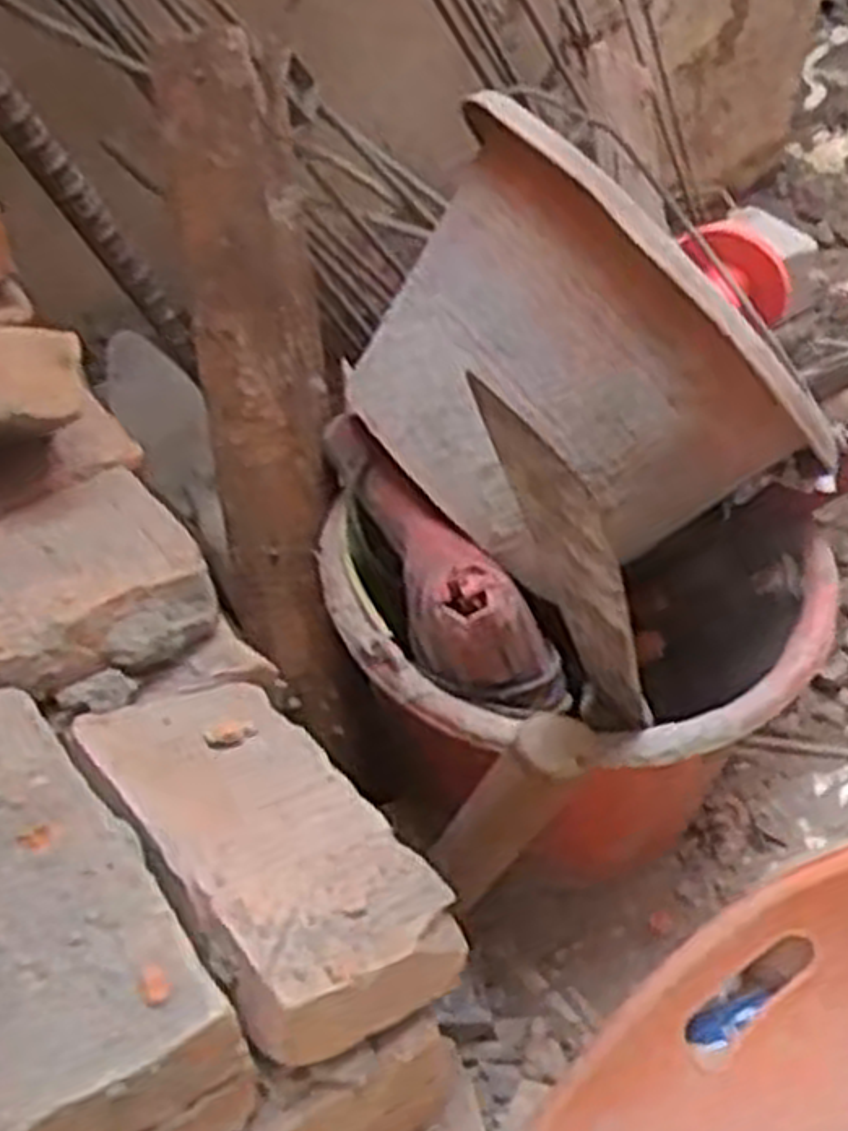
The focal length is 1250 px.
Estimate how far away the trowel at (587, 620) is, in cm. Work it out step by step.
Edges: (506, 401), (465, 916)
Real size ≈ 20.8 cm
Size in pixels = sqrt((506 - 465)^2 + (916 - 401)^2) = 517 px
Depth = focal length * real size / size in pixels = 1250 * 20.8 / 517 = 50.3 cm
